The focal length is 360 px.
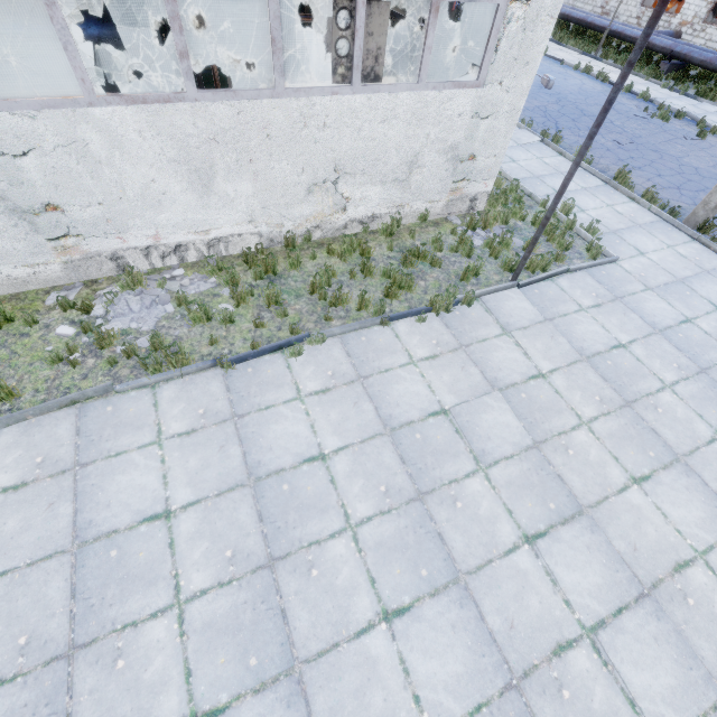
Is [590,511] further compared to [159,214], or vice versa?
[159,214]

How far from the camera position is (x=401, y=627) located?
3.88 m

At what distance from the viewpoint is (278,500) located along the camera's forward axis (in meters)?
4.57

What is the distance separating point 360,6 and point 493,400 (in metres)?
6.24

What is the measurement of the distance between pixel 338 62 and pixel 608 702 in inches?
354

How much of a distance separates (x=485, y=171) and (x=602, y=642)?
881 cm

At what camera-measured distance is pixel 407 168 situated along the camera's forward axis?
24.9 ft

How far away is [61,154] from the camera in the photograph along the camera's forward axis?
5.17m

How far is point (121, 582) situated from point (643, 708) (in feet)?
18.3

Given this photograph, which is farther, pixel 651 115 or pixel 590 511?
pixel 651 115

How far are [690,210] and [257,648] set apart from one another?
47.7 ft

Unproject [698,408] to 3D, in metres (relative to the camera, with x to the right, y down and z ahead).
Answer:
(5.71, 0.84, 6.02)

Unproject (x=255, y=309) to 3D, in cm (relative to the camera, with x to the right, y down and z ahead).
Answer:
(-188, -89, 657)

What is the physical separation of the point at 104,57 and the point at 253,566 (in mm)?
11032

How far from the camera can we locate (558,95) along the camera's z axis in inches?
634

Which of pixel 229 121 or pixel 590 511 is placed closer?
pixel 590 511

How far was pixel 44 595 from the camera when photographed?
12.5ft

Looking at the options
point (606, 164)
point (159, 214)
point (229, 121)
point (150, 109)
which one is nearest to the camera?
point (150, 109)

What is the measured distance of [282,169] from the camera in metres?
6.58

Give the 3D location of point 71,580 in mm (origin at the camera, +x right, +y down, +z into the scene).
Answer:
(-3119, 2413, 3891)

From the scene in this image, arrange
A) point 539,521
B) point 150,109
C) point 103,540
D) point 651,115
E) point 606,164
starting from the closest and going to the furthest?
point 103,540
point 539,521
point 150,109
point 606,164
point 651,115

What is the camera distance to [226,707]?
3396 millimetres

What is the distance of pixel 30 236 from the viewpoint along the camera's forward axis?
5793 mm
